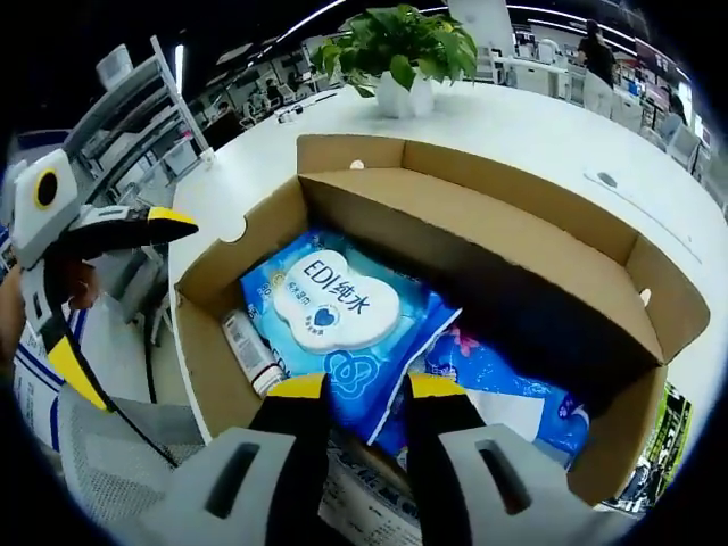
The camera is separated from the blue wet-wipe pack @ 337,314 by 15.5 centimetres.
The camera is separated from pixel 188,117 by 118.6 centimetres.
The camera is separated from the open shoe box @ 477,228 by 12.0 centimetres.
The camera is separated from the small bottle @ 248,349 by 16.8 centimetres.
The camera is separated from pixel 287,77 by 427.2 centimetres.
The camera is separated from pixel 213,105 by 391.2 centimetres.
